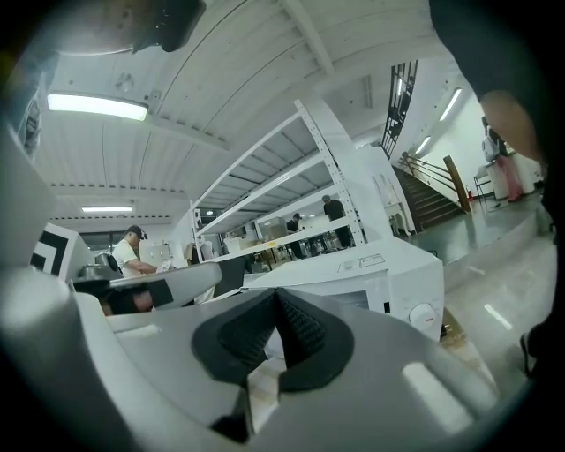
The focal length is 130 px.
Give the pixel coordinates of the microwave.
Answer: (371,274)
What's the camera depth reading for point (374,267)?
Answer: 20.1 centimeters
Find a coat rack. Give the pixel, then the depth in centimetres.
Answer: I can't find the coat rack in this picture.
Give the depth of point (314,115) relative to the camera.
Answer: 116.5 centimeters
